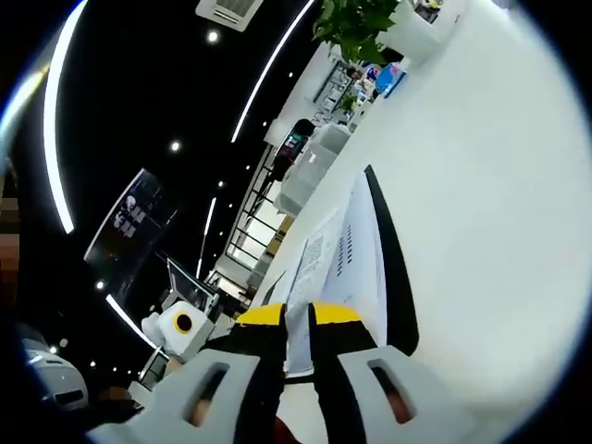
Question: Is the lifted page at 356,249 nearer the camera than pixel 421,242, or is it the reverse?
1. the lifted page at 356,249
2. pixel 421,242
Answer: 2

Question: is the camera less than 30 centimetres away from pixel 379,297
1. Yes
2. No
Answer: 1

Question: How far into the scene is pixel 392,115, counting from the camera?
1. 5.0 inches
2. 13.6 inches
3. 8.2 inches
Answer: 2

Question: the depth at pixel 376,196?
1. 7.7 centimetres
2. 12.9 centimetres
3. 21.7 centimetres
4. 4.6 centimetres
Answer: 3

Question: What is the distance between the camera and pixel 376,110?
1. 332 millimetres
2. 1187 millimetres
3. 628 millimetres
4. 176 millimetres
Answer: 3

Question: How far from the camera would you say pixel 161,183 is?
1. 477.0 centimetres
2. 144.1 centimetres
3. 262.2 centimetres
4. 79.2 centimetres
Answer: 4

